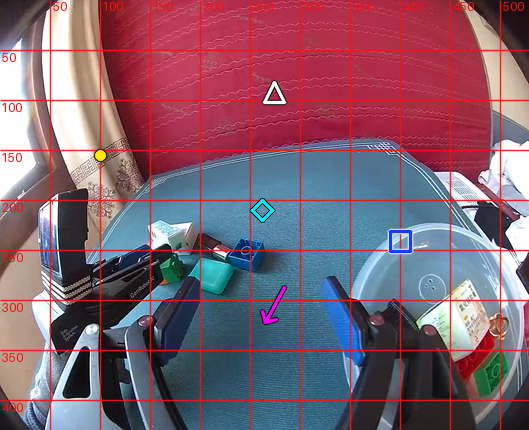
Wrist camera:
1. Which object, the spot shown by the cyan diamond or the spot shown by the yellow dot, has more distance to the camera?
The spot shown by the yellow dot
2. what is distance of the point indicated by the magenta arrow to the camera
Approximately 18.5 cm
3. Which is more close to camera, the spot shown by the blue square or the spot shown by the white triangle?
The spot shown by the blue square
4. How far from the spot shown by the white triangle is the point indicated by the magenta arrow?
Approximately 57.9 cm
